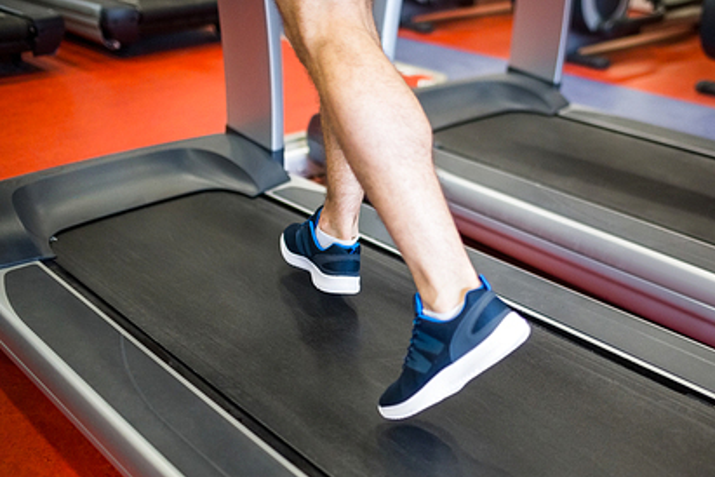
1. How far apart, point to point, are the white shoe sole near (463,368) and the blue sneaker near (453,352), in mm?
38 mm
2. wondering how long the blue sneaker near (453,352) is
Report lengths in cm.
26.9 cm
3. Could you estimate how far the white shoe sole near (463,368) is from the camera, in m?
1.901 m
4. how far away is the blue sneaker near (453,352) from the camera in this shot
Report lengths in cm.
188.1 cm
